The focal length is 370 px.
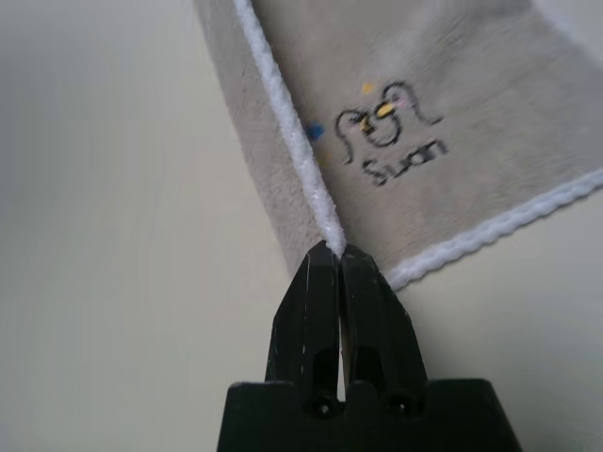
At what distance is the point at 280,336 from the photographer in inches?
3.42

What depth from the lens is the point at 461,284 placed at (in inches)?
6.28

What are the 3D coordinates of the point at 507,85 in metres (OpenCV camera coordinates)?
(0.103, -0.071, 0.183)

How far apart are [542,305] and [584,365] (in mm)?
26

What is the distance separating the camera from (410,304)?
159 millimetres

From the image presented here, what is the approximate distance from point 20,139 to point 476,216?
0.242 m

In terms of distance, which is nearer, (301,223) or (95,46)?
(301,223)

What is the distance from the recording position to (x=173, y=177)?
0.189 meters

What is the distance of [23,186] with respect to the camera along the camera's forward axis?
197 millimetres

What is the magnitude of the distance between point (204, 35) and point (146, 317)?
15.8cm

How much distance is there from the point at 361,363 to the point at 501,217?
11.7cm

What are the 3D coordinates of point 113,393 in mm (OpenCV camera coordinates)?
(-82, 73, 163)

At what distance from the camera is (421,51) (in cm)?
19.3

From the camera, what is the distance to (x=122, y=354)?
16.7 cm

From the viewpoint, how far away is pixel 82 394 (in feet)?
0.538

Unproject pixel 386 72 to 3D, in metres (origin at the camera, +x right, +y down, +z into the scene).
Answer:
(0.046, -0.080, 0.192)

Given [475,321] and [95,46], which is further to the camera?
[95,46]

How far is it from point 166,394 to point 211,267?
0.058m

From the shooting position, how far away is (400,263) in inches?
6.51

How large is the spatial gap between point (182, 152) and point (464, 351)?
0.531ft
